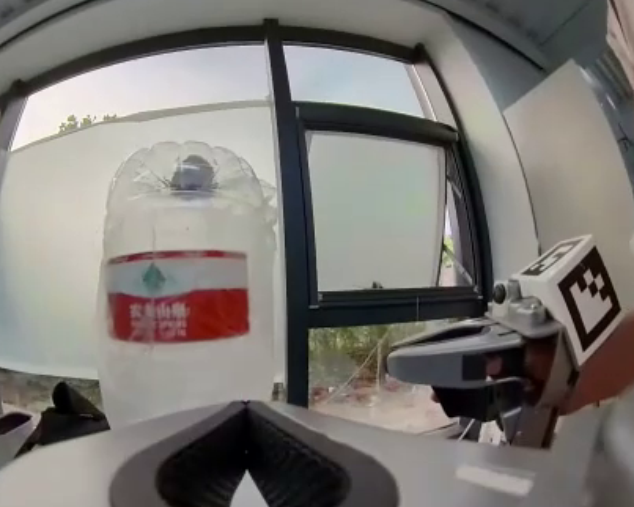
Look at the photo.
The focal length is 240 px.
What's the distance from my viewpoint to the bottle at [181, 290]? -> 8.2in
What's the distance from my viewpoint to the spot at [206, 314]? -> 8.6in
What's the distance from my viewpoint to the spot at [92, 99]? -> 33.0in
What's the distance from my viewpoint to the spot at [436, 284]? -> 49.3in
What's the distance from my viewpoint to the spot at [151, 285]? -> 7.7in
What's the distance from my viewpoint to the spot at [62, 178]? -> 28.5in
